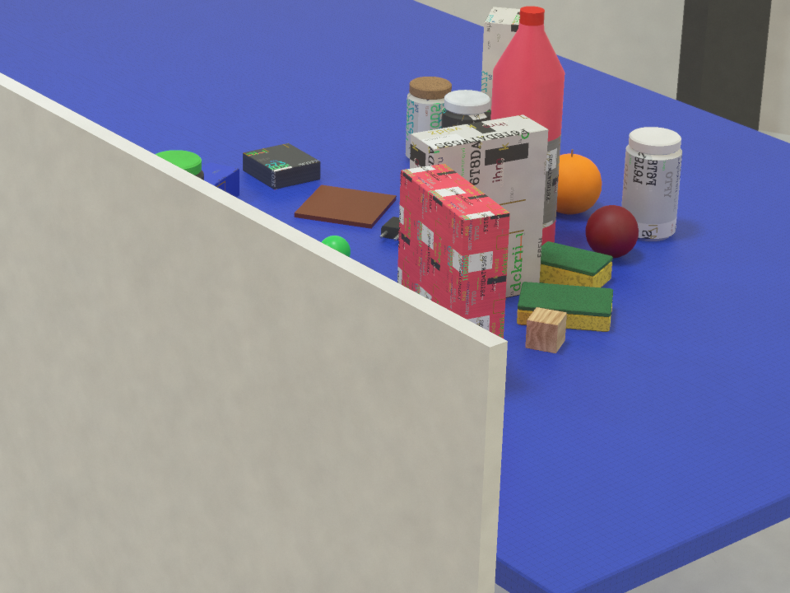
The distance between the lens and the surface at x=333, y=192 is two hundred eighty-six centimetres.
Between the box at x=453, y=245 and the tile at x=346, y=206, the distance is fifty-three centimetres.
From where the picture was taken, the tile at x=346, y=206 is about two hundred eighty-two centimetres away.
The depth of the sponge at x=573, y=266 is two hundred sixty centimetres.
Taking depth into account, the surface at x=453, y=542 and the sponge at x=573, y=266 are seventy-six centimetres apart.
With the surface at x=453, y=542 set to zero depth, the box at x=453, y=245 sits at forty-one centimetres.
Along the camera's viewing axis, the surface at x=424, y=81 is two hundred ninety-six centimetres out.
